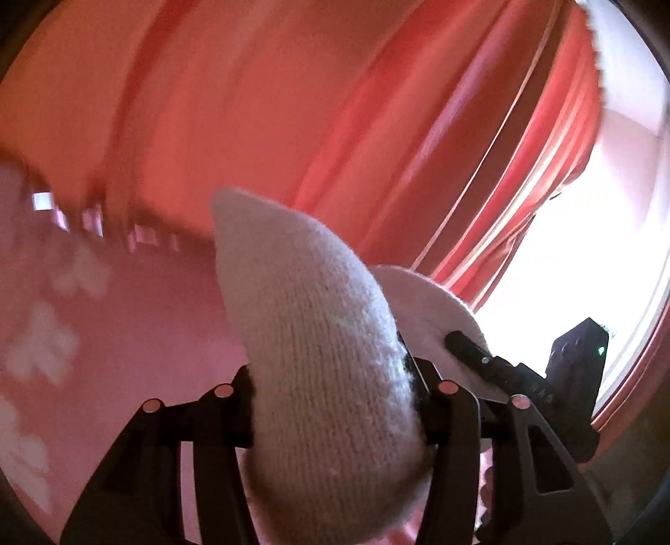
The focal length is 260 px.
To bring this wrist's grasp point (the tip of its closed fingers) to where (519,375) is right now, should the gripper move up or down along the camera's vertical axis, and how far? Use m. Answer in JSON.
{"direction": "down", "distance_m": 0.026}

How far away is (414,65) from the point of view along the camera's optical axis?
279mm

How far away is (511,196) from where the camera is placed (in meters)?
0.623

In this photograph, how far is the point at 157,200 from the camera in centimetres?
31.7

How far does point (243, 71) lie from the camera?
9.11 inches

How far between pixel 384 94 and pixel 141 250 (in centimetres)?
45.7

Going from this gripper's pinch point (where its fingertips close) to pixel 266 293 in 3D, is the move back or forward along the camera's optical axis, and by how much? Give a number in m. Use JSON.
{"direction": "back", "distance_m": 0.038}

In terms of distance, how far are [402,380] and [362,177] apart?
37.3 centimetres

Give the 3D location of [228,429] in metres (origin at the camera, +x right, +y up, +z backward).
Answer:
(-0.034, -0.050, -0.068)

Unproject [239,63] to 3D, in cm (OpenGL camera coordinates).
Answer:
(-11.5, 25.5, -22.0)

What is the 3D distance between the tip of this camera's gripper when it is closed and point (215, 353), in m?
0.256

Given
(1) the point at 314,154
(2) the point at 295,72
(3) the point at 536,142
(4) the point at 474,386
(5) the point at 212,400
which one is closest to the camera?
(5) the point at 212,400

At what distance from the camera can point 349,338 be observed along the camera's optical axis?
0.080m

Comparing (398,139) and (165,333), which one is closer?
(165,333)

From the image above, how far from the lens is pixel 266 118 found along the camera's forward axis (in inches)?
11.60

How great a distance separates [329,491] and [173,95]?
14.82 inches

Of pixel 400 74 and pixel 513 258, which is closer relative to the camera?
pixel 400 74

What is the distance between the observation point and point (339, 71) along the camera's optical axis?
27.5 centimetres

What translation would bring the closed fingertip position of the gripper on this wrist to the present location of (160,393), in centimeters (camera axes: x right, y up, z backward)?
(-19.0, -9.6, -8.3)

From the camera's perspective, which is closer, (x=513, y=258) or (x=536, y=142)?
(x=536, y=142)

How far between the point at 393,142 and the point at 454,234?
8.37 inches

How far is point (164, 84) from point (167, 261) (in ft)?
0.936

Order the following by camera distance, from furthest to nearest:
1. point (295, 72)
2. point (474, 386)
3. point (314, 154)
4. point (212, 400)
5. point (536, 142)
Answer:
1. point (536, 142)
2. point (314, 154)
3. point (295, 72)
4. point (474, 386)
5. point (212, 400)

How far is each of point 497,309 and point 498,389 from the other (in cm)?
104.3

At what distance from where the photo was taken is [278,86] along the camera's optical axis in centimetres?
26.5

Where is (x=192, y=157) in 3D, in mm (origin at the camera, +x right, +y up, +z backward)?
(-197, 162, -295)

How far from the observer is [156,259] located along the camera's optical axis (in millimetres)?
359
